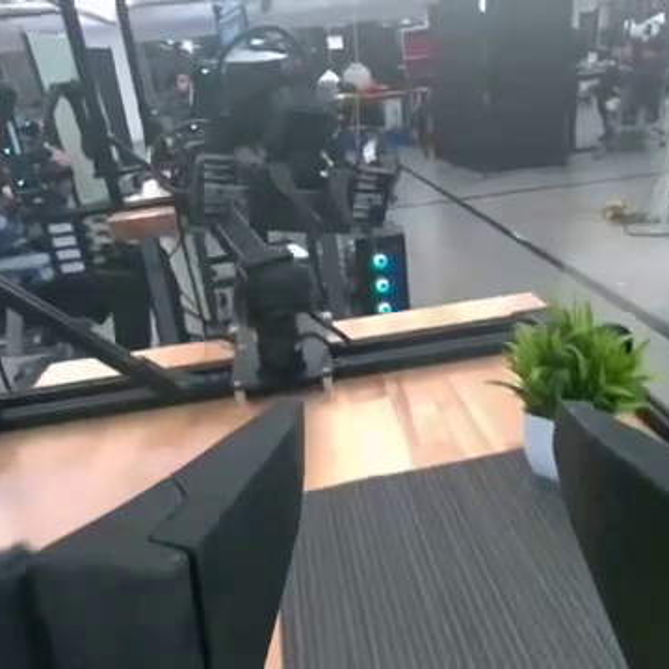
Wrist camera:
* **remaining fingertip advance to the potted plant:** 13.9 in
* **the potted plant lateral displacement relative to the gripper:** right 5.6 in
